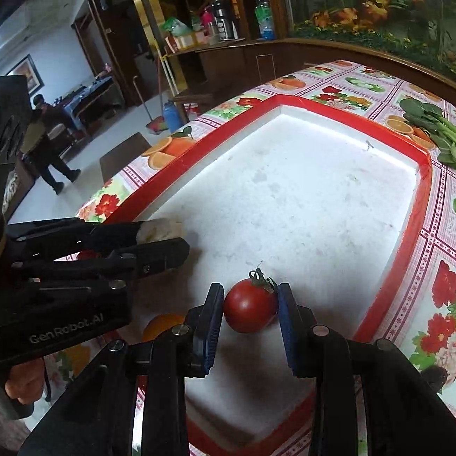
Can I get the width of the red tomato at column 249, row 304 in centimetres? 3.0
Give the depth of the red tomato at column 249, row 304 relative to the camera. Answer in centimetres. 10.2
